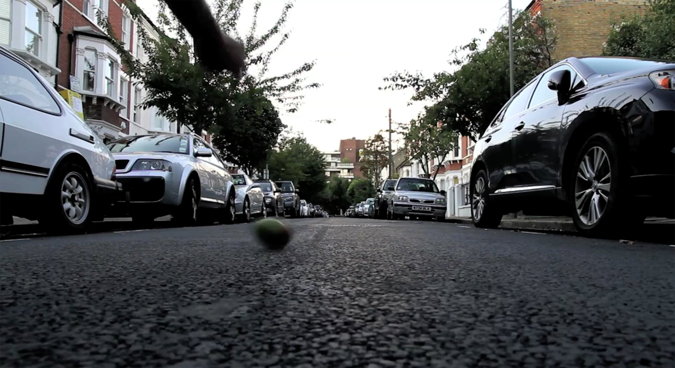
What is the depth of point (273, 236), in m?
4.133
